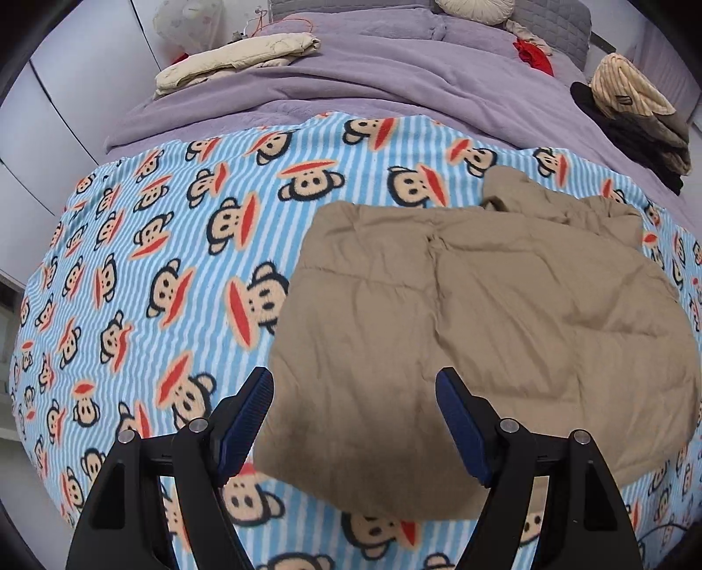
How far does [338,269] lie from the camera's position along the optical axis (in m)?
0.203

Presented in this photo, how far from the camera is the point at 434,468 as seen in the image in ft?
0.471

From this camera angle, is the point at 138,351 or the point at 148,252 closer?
the point at 138,351

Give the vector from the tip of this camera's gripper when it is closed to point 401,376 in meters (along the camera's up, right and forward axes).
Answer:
(-0.013, 0.030, 0.034)

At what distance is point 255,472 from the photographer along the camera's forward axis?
0.196 m

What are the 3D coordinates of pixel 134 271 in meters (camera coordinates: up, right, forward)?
(0.039, -0.294, 0.275)

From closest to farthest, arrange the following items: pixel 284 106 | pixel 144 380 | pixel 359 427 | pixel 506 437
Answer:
1. pixel 506 437
2. pixel 359 427
3. pixel 144 380
4. pixel 284 106

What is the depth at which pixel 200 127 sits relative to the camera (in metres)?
0.405

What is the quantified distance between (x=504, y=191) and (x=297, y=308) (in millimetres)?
232

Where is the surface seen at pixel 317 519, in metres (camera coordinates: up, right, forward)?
(-0.188, -0.032, 0.176)

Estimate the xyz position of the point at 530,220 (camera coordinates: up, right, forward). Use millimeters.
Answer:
(76, 167, 210)

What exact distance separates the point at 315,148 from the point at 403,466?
367 mm

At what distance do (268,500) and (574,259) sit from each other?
335mm

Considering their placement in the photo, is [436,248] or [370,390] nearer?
[370,390]

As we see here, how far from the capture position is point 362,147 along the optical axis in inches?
12.59

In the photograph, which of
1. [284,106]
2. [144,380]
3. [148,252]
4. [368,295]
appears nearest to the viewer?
[368,295]

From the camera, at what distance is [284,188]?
0.980 ft

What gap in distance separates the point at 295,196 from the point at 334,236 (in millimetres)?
115

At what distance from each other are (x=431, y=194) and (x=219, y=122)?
43.7 cm

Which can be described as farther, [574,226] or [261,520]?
[574,226]

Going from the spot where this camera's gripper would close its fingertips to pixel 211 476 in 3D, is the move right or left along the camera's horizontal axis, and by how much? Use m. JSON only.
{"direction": "left", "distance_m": 0.036}

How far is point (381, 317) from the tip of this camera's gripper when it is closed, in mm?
60

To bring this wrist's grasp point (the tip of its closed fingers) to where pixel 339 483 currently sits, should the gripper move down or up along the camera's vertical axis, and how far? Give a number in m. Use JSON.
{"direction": "down", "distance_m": 0.086}

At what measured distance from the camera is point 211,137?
1.241ft

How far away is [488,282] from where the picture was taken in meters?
0.184

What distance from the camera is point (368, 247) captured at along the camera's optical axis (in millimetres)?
211

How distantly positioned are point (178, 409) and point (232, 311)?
0.392 ft
